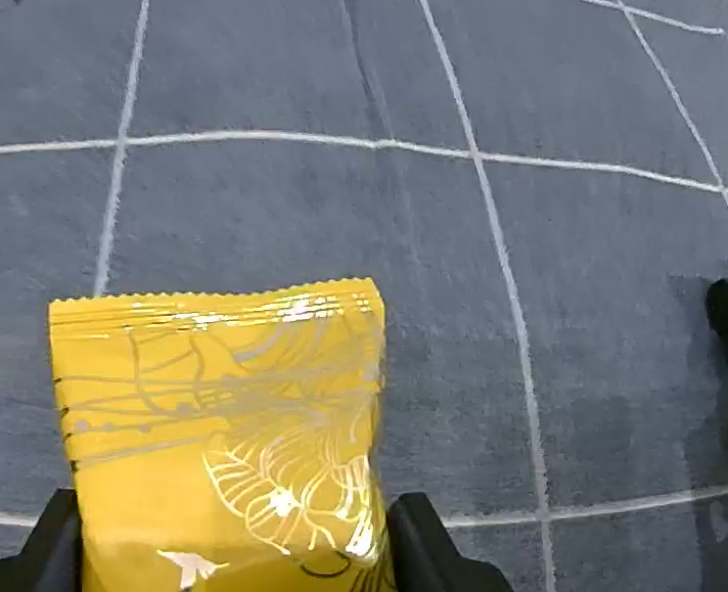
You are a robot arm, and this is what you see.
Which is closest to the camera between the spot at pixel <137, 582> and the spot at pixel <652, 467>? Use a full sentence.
Out of the spot at pixel <137, 582> and the spot at pixel <652, 467>, closest to the camera is the spot at pixel <137, 582>.
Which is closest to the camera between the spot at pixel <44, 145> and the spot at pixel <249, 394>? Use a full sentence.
Out of the spot at pixel <44, 145> and the spot at pixel <249, 394>, closest to the camera is the spot at pixel <249, 394>.
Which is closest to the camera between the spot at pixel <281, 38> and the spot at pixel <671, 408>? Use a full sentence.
Out of the spot at pixel <281, 38> and the spot at pixel <671, 408>, closest to the camera is the spot at pixel <671, 408>.
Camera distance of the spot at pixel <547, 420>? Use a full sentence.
Along the camera's viewing axis, the spot at pixel <547, 420> is 0.178 m out.
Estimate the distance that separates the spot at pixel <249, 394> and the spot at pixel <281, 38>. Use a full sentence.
In the real scene, the spot at pixel <249, 394> and the spot at pixel <281, 38> are separated by 0.173 m, point to point.
